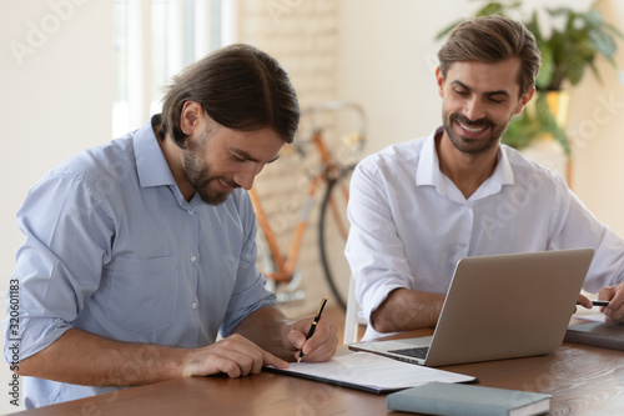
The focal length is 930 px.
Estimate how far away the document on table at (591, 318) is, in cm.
231.6
